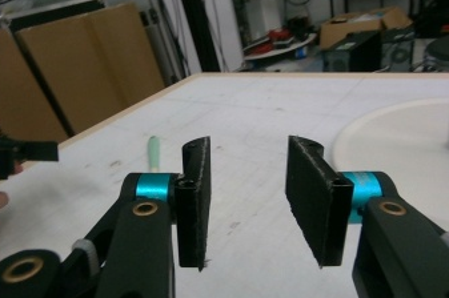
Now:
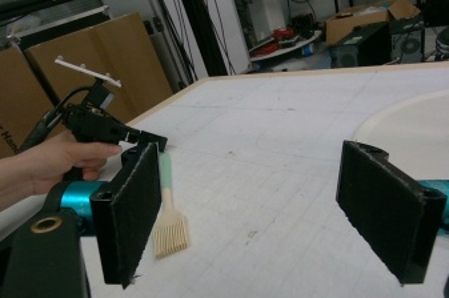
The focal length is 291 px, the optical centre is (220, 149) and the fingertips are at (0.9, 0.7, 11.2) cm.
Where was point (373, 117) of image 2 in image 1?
[356, 121]
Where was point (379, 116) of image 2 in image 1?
[362, 120]
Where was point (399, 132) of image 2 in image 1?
[378, 136]
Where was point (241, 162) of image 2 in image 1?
[229, 157]
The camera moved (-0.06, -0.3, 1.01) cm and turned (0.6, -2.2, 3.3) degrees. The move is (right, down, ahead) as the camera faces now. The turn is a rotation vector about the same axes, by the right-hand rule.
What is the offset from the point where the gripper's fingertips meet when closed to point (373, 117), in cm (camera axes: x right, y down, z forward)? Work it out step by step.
Match in image 1: (356, 121)
Lens distortion: small
Corrected for the turn = (356, 121) rotated by (-0.6, 2.2, -3.3) degrees = (368, 115)
Parallax in x = 368 - 373 = -5 px, too small to triangulate
Depth ≈ 30.6 cm
Right of the camera ≈ 16.3 cm
Down from the camera ≈ -3.4 cm
Offset = (right, down, depth) - fingertips = (16.3, -3.4, 30.6) - (0.9, 0.7, 11.2) = (15.4, -4.1, 19.4) cm
Between the fingers? no
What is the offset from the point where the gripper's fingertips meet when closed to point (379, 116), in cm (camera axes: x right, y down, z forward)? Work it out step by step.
Match in image 1: (362, 120)
Lens distortion: small
Corrected for the turn = (362, 120) rotated by (-0.6, 2.2, -3.3) degrees = (374, 114)
Parallax in x = 374 - 379 = -5 px, too small to triangulate
Depth ≈ 30.4 cm
Right of the camera ≈ 16.8 cm
Down from the camera ≈ -3.5 cm
Offset = (right, down, depth) - fingertips = (16.8, -3.5, 30.4) - (0.9, 0.7, 11.2) = (15.9, -4.2, 19.2) cm
Between the fingers? no
